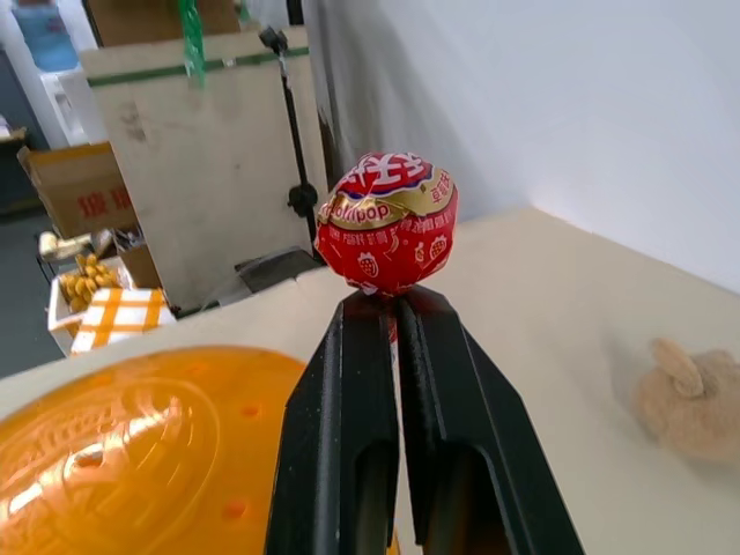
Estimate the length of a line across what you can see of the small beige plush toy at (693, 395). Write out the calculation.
Real size: about 7.1 cm
Edge pixels: (682, 452), (702, 354)
Size in the image = sqrt((702 - 682)^2 + (452 - 354)^2) = 100 px
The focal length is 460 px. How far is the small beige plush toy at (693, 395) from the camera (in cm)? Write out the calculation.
Depth = focal length * real size / size in the image = 460 * 7.1 / 100 = 32.7 cm
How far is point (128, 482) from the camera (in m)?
0.122
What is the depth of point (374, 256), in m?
0.085
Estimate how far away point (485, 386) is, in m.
0.067
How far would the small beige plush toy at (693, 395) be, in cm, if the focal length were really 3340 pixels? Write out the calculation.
Depth = focal length * real size / size in the image = 3340 * 7.1 / 100 = 237.1 cm
